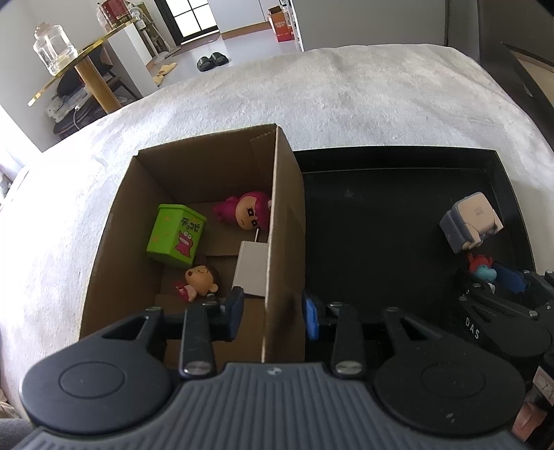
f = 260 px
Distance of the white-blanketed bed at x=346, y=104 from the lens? around 14.5 inches
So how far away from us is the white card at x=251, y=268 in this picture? around 8.8 inches
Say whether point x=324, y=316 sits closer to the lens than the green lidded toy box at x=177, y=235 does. yes
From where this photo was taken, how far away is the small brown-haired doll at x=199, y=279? around 8.8 inches
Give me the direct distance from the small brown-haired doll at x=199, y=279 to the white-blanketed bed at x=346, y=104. around 13.4 inches
